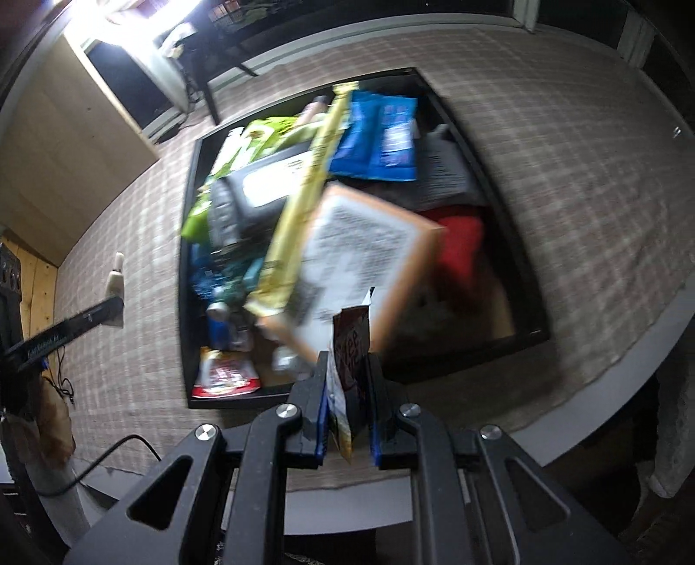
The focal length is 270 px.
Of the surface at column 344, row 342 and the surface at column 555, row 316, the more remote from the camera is the surface at column 555, row 316.
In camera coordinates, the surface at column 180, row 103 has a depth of 0.41 metres.
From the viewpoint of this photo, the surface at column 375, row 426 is 0.07 metres away.
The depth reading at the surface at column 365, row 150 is 0.23 metres.
